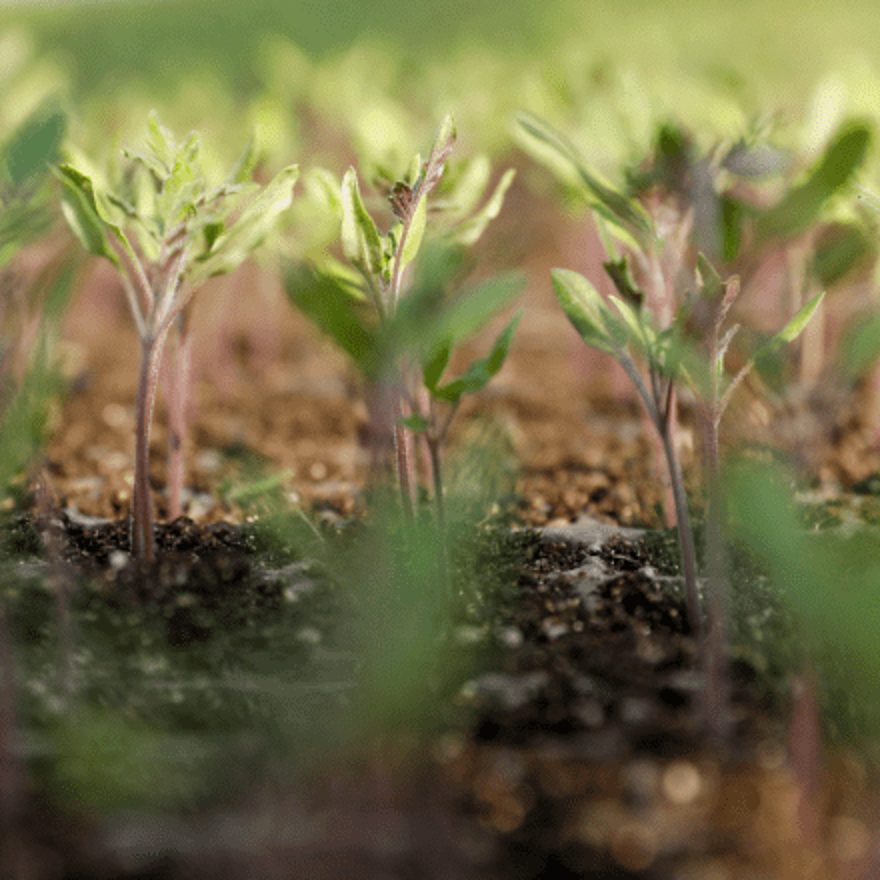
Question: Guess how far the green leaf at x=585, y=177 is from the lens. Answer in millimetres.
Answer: Looks like 271mm.

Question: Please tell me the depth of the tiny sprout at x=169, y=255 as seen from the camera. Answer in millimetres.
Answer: That's 285mm.

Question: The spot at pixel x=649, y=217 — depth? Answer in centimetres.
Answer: The depth is 27.7cm.

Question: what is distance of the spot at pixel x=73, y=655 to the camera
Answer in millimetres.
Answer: Estimated at 258mm.

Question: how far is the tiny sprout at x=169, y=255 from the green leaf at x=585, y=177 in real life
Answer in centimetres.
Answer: That's roughly 6.8cm.

